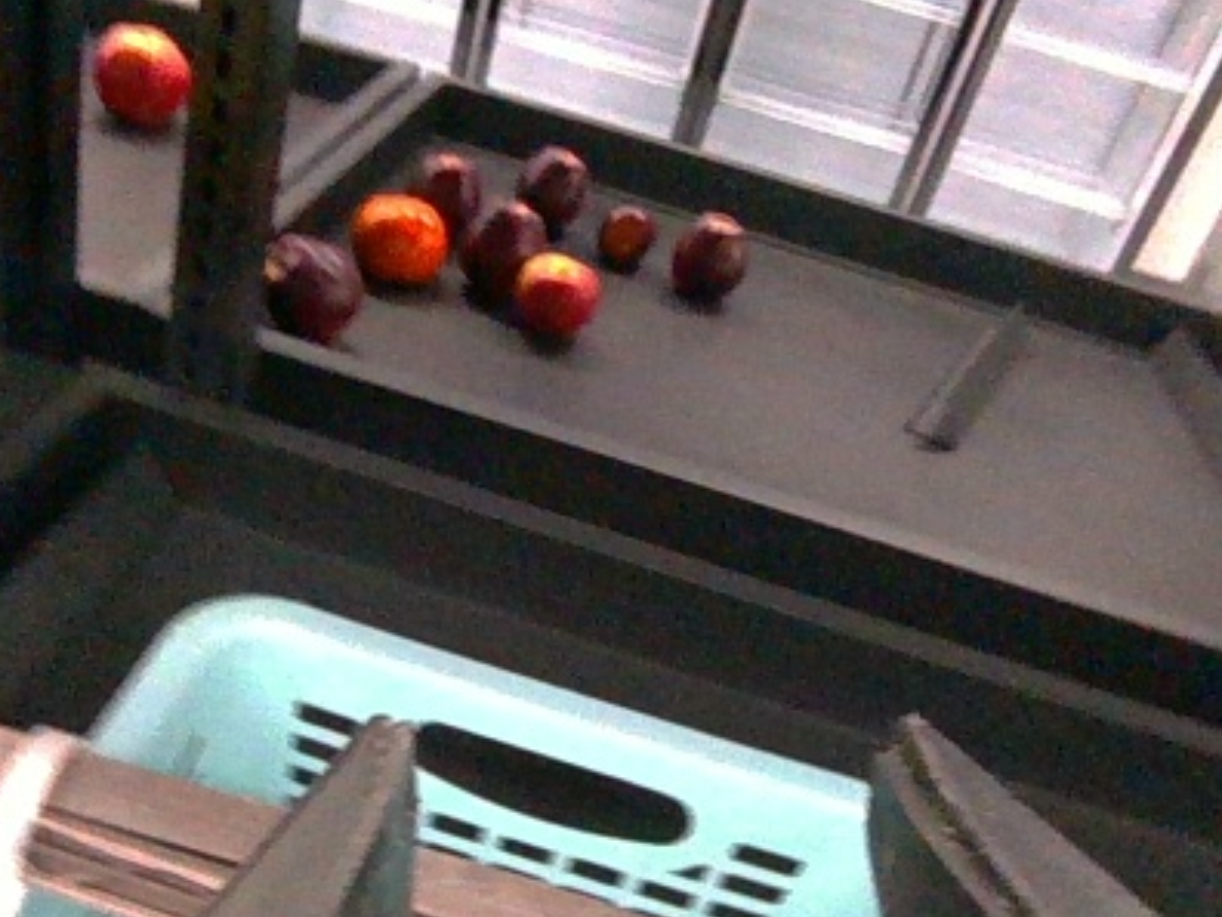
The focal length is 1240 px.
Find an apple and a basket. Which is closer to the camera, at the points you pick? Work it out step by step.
Apple: pixel (556, 291), depth ≈ 112.1 cm
Basket: pixel (729, 841), depth ≈ 44.8 cm
Depths: 44.8 < 112.1
Closer: basket
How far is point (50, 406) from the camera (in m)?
0.739
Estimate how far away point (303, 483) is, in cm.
76.3
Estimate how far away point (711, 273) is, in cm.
128.5
